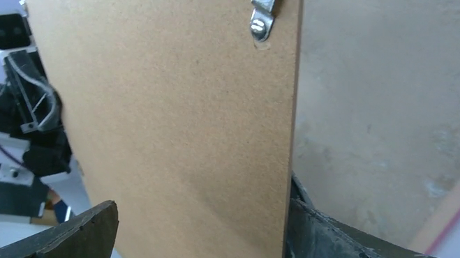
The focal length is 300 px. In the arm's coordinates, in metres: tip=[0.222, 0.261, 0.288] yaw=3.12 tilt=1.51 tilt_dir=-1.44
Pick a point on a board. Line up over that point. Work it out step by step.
Board: at (178, 92)
Where the gripper would land: (222, 209)
Offset right in the picture ≈ 0.029 m (measured parallel to the ground, though from here the point appears left of the landing spot)
Offset up in the picture ≈ 0.042 m
Picture right, in the arm's axes = (cos(yaw), sin(yaw)) = (cos(3.12), sin(3.12)) = (-1.000, 0.022)
Picture up, in the arm's axes = (-sin(yaw), cos(yaw)) = (-0.022, -1.000)
Move = offset right × picture right + offset up × picture up = 0.029 × (-1.000, 0.022) + 0.042 × (-0.022, -1.000) = (-0.030, -0.041) m
Target = tip + move = (0.222, 0.261) + (-0.030, -0.041) = (0.192, 0.220) m
Length of the move = √((-0.030)² + (-0.041)²) = 0.051 m
Already lined up (within 0.02 m)? 0.051 ≥ 0.02, so no
